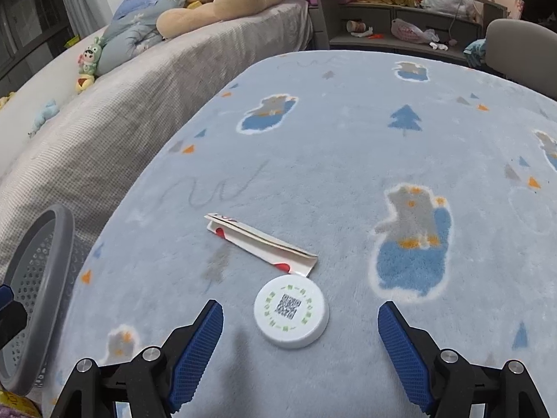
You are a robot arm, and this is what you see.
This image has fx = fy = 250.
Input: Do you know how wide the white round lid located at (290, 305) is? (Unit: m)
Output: 0.037 metres
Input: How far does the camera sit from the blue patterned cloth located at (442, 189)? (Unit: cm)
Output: 16.6 centimetres
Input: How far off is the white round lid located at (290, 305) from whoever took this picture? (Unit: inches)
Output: 5.0 inches
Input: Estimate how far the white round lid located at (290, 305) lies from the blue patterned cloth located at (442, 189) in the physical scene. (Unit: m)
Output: 0.137 metres
